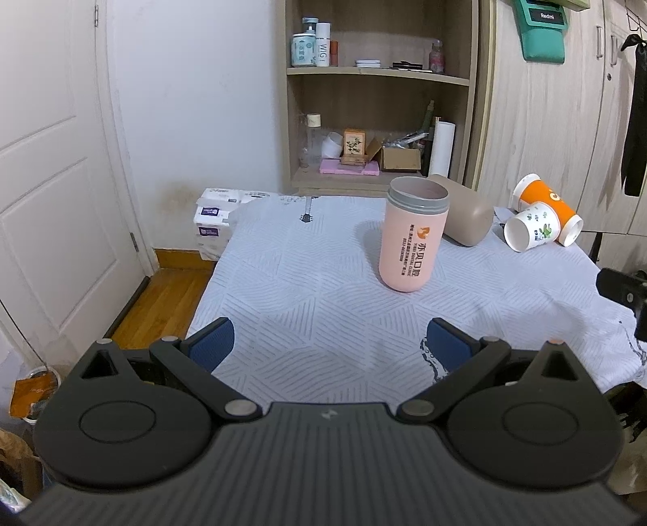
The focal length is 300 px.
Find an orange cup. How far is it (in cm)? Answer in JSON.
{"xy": [531, 190], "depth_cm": 44.6}
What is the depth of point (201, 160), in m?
1.145
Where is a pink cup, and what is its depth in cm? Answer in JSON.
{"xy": [416, 201], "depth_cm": 25.7}
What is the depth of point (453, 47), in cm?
67.0
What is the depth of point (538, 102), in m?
0.546
